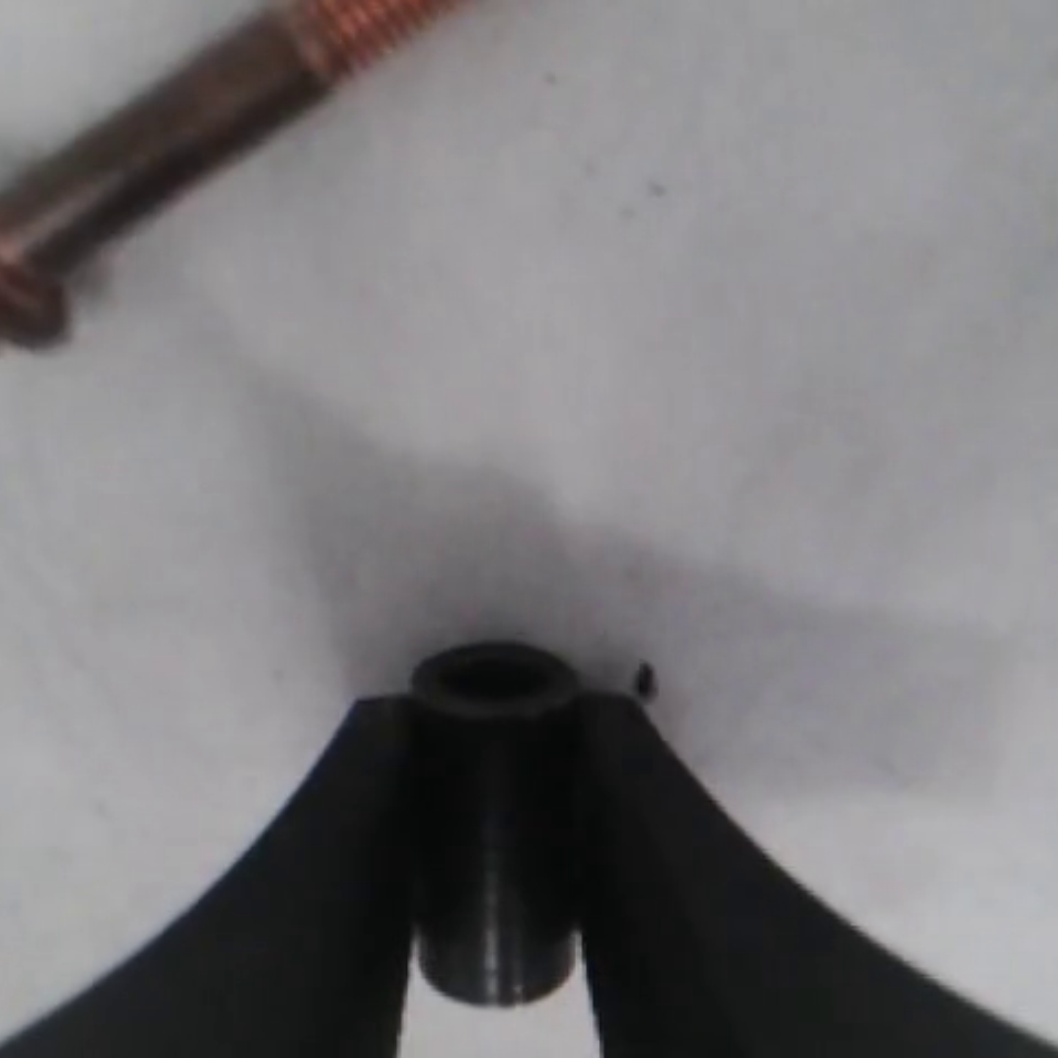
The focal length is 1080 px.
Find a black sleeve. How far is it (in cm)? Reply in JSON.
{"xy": [497, 838], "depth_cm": 10.6}
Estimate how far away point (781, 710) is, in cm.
13.1
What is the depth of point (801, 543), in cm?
12.5
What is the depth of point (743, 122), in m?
0.11
